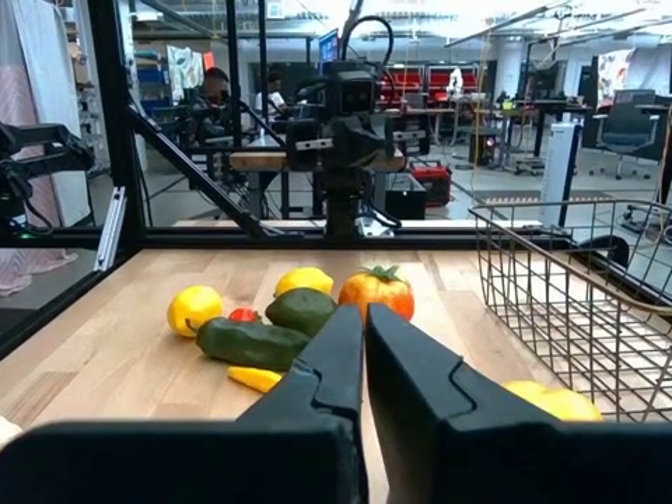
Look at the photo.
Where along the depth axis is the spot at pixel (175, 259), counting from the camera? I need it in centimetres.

72.7 cm

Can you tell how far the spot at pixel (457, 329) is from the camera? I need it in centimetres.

50.6 cm

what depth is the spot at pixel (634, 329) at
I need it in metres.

0.514 m

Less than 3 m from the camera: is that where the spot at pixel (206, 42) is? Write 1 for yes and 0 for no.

0

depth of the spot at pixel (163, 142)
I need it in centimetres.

73.8 cm

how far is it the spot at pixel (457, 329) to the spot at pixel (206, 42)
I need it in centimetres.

459.4 cm

